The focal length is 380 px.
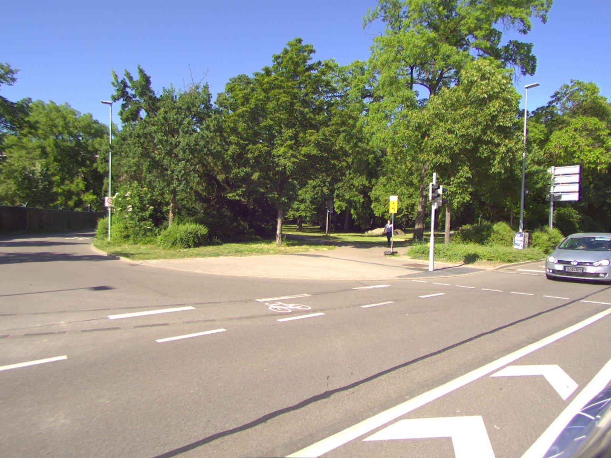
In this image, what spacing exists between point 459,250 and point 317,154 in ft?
28.1

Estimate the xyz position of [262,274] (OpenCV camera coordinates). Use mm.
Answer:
(-1336, 1355, 11765)

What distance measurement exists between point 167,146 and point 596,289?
61.7ft

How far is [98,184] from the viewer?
5640cm

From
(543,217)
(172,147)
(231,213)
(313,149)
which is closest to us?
(313,149)

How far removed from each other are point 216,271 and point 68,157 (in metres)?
55.0

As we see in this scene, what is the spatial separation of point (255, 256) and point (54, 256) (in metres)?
8.46

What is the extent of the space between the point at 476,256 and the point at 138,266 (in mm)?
13931

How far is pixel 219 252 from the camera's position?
18.3 m

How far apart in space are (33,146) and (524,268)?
59895 millimetres

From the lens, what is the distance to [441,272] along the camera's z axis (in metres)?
13.2

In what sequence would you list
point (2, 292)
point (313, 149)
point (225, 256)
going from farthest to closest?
point (313, 149) → point (225, 256) → point (2, 292)

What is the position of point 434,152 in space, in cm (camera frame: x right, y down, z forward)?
(617, -355, 1856)

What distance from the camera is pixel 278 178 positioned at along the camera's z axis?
22.6 meters

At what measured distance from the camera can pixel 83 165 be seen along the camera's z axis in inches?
2197

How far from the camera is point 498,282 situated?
36.8 ft

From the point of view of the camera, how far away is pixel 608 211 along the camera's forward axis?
39.8 meters

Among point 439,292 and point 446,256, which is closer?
point 439,292

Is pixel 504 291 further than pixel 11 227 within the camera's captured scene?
No

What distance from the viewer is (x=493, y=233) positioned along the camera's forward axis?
70.7 ft

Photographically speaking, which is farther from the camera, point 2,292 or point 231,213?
point 231,213

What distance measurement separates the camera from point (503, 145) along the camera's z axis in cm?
1736

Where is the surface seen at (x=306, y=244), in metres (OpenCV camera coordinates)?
(0.06, 0.97, 24.08)
